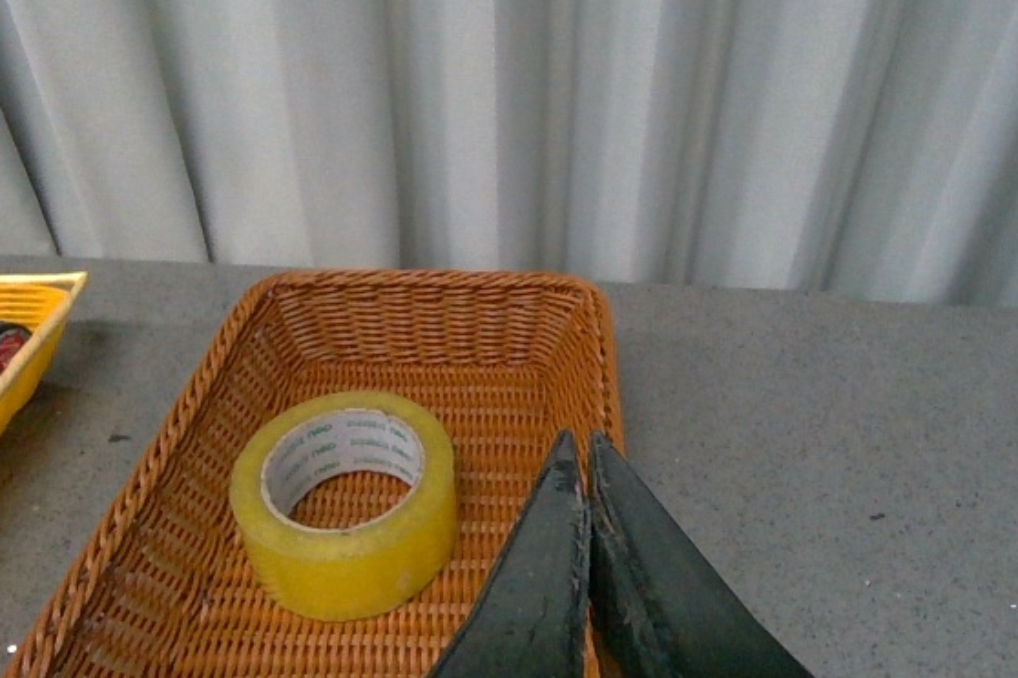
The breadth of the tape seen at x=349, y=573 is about 10.3 centimeters.
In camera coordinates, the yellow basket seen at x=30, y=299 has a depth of 51.9 centimeters.
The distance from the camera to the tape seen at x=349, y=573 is 33.0 centimeters.
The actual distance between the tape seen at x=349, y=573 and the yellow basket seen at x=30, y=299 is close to 35.2 centimeters.
